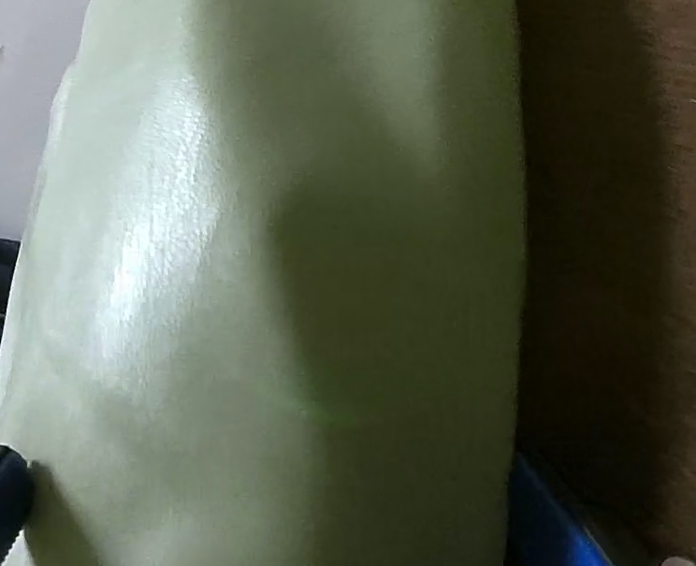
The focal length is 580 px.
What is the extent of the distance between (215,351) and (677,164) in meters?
0.087

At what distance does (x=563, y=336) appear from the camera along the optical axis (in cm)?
10.7

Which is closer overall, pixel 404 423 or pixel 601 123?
pixel 404 423

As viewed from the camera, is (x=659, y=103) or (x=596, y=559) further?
(x=659, y=103)

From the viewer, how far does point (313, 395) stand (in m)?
0.080

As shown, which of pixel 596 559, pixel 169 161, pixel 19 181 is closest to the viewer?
pixel 596 559

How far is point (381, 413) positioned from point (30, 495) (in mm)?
75

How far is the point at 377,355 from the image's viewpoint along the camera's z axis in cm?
8.2

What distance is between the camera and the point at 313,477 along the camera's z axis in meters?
0.078

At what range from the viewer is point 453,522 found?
0.085 metres

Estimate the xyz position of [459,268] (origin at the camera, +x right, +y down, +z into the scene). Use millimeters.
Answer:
(17, -2, 87)

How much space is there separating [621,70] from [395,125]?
0.184ft

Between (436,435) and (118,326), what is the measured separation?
0.187 feet

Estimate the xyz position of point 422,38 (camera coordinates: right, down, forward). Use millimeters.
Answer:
(13, -40, 89)

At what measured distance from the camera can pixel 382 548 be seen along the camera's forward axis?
7.9 cm

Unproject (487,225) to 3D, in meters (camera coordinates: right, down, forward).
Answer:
(0.022, -0.009, 0.090)

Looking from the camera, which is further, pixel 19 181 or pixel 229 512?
pixel 19 181

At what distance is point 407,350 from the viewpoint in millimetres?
83

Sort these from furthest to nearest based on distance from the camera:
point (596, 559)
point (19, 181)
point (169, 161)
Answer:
point (19, 181), point (169, 161), point (596, 559)

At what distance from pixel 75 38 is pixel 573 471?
131.6 cm

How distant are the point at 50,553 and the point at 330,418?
6.4 centimetres

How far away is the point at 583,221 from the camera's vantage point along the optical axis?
10.8 cm

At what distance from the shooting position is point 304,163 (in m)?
0.085
